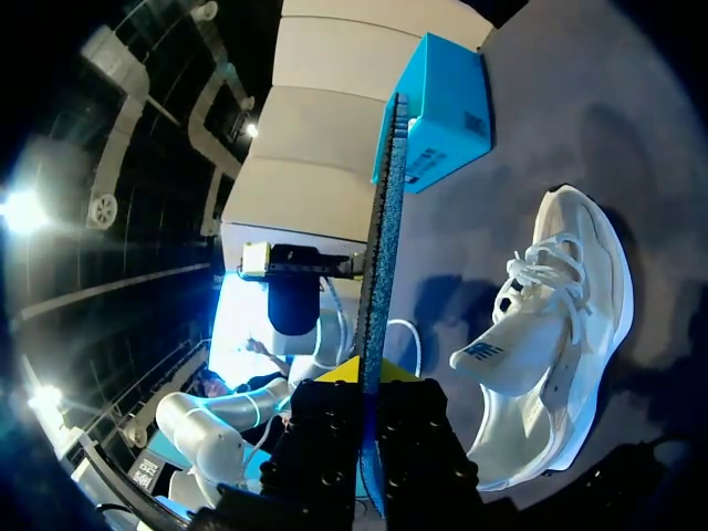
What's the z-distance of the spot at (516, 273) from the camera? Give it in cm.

Approximately 16.2 centimetres

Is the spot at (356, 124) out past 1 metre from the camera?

Yes

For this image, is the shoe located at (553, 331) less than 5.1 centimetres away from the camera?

No

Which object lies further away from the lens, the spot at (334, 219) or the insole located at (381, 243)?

The spot at (334, 219)

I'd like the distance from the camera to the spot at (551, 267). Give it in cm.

Approximately 13.7 centimetres

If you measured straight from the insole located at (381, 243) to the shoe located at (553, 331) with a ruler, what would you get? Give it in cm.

Approximately 12.8 centimetres

